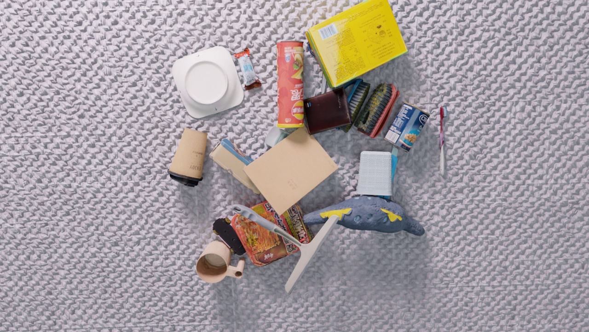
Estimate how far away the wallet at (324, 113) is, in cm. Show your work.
Opposite edges: (304, 117), (348, 105)
Physical size across the line of sight ~ 11.6 cm
Size in the image = sqrt((348 - 304)**2 + (117 - 105)**2) = 46 px
Focal length ~ 420 px
Distance from the camera = focal length * physical size / size in the image = 420 * 11.6 / 46 = 105.9 cm
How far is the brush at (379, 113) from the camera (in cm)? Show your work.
Opposite edges: (392, 84), (363, 133)
Physical size across the line of sight ~ 15.0 cm
Size in the image = sqrt((392 - 363)**2 + (133 - 84)**2) = 57 px
Distance from the camera = focal length * physical size / size in the image = 420 * 15.0 / 57 = 110.5 cm
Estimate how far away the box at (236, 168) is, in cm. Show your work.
Opposite edges: (210, 152), (260, 193)
Physical size across the line of sight ~ 16.8 cm
Size in the image = sqrt((260 - 210)**2 + (193 - 152)**2) = 65 px
Distance from the camera = focal length * physical size / size in the image = 420 * 16.8 / 65 = 108.6 cm
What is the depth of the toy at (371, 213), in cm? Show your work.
Opposite edges: (302, 218), (424, 229)
Physical size across the line of sight ~ 31.9 cm
Size in the image = sqrt((424 - 302)**2 + (229 - 218)**2) = 122 px
Distance from the camera = focal length * physical size / size in the image = 420 * 31.9 / 122 = 109.8 cm
